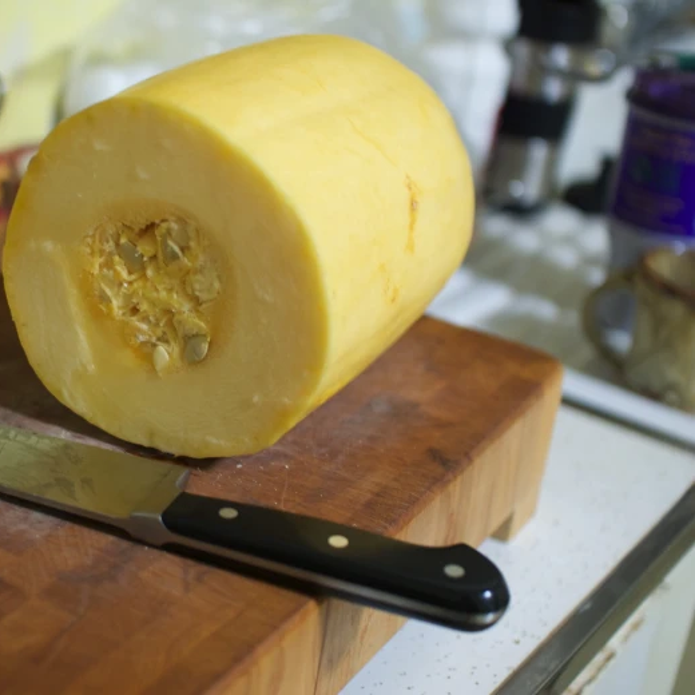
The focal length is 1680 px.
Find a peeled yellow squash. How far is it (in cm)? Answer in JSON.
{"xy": [233, 239], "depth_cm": 64.6}
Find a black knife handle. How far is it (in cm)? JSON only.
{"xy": [346, 562], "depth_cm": 61.2}
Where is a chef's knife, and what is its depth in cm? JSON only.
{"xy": [155, 507], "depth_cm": 64.8}
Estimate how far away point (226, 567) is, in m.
0.64
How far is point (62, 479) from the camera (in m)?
0.67
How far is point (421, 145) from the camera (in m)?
0.71
